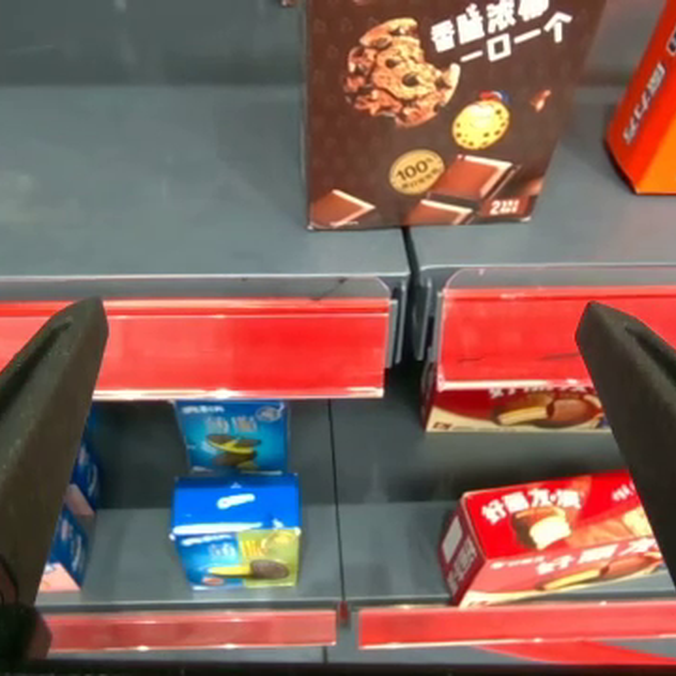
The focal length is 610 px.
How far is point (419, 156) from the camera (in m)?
0.204
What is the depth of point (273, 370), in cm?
22.4
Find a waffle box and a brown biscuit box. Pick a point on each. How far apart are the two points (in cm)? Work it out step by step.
Waffle box: at (545, 536), depth ≈ 43.4 cm
Brown biscuit box: at (442, 76), depth ≈ 18.3 cm
Offset in the image plane ≈ 25.7 cm
Depth offset = 43.4 - 18.3 = 25.1 cm
Distance = √(offset in the image plane² + depth offset²) = √(25.7² + 25.1²) = 35.9 cm
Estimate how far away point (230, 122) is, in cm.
27.7
